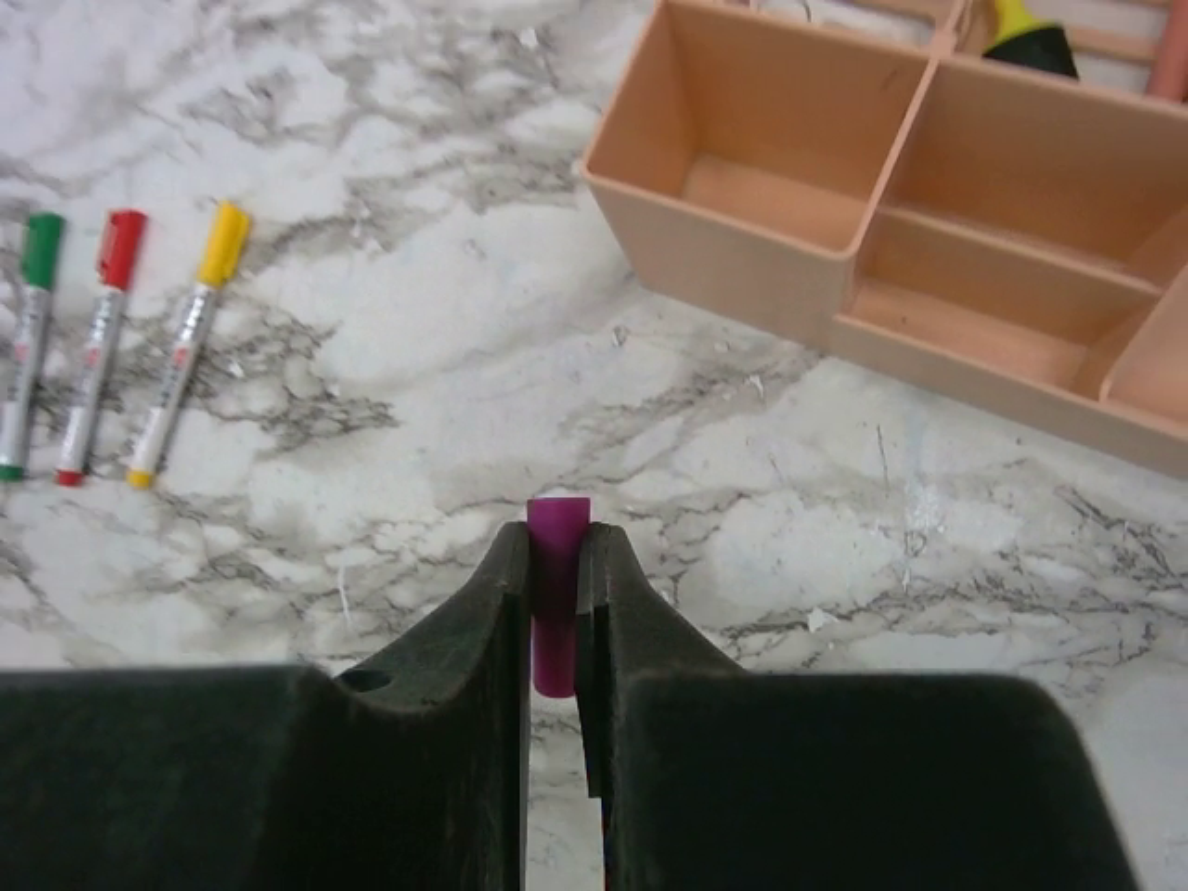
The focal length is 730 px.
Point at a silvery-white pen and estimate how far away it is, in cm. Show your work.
Location: (43, 232)
Edge pixels: (8, 479), (46, 214)
Span in pixels = sqrt((46 - 8)^2 + (479 - 214)^2) = 268 px
True span: about 13.8 cm
Distance from the camera = focal length * true span / span in pixels = 730 * 13.8 / 268 = 37.6 cm
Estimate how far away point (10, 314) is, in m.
0.384
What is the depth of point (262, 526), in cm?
32.5
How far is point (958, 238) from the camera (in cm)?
21.4
